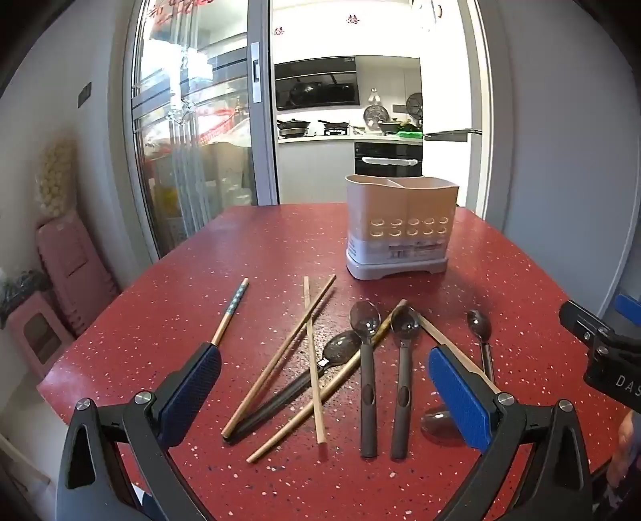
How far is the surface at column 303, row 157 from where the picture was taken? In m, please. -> 1.991
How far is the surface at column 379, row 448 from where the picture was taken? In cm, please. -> 14.3
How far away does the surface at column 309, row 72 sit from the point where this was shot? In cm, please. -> 175.5
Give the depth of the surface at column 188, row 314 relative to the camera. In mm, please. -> 286
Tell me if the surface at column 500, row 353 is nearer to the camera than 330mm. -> yes
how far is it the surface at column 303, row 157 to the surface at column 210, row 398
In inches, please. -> 84.0
